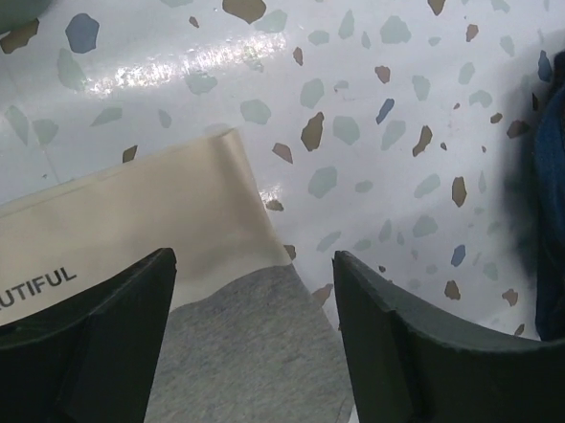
Q: Which side of the image would the cloth seen at <553, 147> move toward on its way to the grey fabric seen at <252, 353>, the left or the right?
A: Left
Q: Compared to the grey fabric seen at <252, 353>, is the cloth seen at <553, 147> down or up on screen?
A: Up
